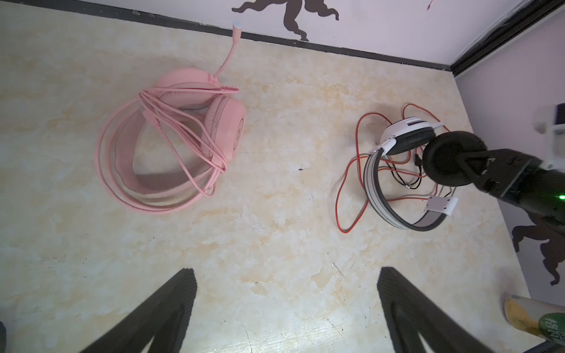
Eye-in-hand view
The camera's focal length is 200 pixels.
From the look of it, the pink headset near (225, 128) is 28.7 cm from the camera.
The z-distance from the camera to the white-and-black headset near (406, 134) is 38.8 cm.
The pink headset near (225, 128) and the white-and-black headset near (406, 134) are 34.0 cm apart.
Measured from the camera, the spot at (462, 254) is 46.3 cm away.
The distance between the camera and the spot at (429, 20) comes out to 52.6 cm.
